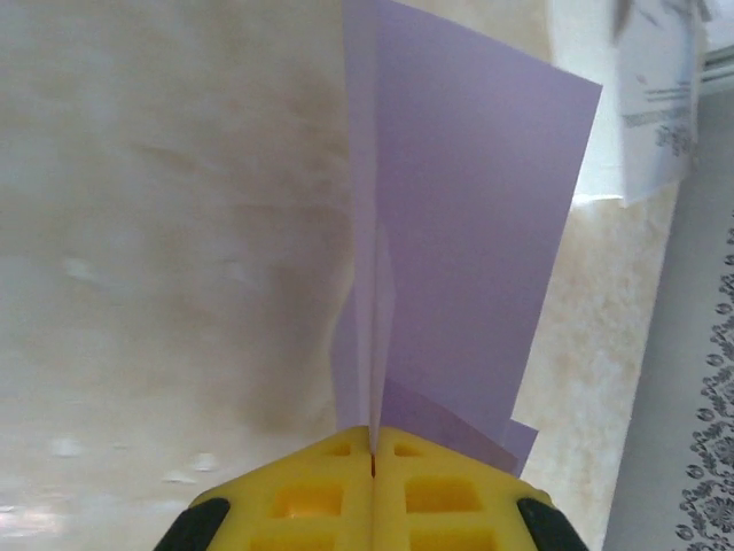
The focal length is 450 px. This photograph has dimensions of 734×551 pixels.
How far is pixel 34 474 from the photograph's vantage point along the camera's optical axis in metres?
0.135

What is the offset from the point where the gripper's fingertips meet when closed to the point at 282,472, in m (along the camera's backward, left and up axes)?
(0.022, 0.014, 0.005)

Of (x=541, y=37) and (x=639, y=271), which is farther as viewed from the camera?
(x=639, y=271)

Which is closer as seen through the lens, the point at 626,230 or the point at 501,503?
the point at 501,503

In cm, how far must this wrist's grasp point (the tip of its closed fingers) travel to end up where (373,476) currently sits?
2.4

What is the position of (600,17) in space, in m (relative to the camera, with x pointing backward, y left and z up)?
(-0.281, -0.147, 0.165)

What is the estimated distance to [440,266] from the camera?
129 mm

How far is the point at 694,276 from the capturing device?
0.518 m

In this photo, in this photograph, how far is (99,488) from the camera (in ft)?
0.479

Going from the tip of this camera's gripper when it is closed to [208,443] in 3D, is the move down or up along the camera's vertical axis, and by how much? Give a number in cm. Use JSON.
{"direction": "down", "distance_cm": 2.6}

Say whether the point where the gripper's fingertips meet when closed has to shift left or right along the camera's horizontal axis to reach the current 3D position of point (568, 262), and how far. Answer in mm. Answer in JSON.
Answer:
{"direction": "right", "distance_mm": 153}

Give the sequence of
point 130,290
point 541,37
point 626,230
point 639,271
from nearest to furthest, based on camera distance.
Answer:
point 130,290 → point 541,37 → point 626,230 → point 639,271

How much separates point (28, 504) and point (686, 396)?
564mm

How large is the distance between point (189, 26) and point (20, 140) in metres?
0.067

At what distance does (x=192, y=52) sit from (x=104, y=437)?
0.439 ft

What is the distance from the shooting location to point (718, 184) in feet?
1.772

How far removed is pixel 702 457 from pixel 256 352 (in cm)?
49.1

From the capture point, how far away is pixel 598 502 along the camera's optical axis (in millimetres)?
410

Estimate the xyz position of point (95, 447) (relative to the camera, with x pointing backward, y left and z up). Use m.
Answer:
(-0.144, 0.088, -0.054)

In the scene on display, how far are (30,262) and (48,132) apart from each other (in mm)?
39

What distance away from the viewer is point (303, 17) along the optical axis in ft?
0.602

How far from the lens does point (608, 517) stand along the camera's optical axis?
42.9 cm

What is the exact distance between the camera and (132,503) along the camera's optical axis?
0.153m

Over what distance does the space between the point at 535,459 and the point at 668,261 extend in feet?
1.038

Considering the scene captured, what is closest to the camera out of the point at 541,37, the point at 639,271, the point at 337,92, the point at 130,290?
the point at 130,290

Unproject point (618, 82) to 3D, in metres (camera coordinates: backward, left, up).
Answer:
(-0.287, -0.162, 0.127)

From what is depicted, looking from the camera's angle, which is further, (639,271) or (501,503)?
(639,271)
